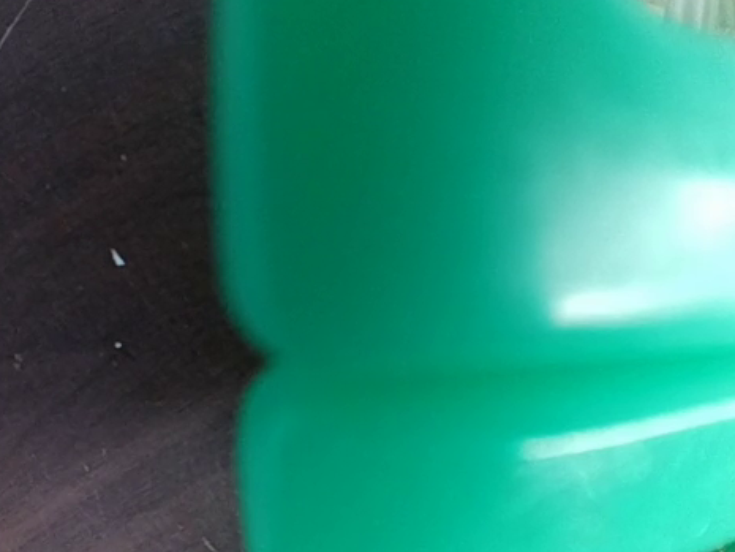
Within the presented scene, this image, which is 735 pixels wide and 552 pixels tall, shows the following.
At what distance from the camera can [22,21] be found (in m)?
0.10

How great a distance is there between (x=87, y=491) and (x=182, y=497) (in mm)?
27

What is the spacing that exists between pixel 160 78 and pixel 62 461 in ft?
0.34

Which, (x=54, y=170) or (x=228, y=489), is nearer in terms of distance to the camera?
(x=54, y=170)

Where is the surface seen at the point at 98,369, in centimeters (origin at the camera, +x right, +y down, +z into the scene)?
(-6.7, 2.3, 12.0)

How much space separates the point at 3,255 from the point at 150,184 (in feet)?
0.14

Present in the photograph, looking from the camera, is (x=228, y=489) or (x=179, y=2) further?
(x=228, y=489)

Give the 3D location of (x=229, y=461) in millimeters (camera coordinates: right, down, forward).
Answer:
(-36, 49, 132)

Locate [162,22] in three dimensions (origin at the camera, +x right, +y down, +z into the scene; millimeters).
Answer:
(-49, -61, 112)

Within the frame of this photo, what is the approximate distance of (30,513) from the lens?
12.0 cm

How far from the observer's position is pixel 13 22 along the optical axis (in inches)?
4.00

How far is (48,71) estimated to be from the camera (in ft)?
0.35

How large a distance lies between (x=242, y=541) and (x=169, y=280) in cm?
7.8

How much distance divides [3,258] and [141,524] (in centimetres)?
8.1

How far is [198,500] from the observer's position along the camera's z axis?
0.13 meters

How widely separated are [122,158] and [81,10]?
40mm

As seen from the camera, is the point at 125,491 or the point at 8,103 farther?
the point at 125,491

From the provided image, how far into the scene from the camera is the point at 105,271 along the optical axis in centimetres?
11.8

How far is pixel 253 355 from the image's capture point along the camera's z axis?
0.423ft

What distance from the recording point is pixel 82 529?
12.5 centimetres

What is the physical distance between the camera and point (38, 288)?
11.4 cm
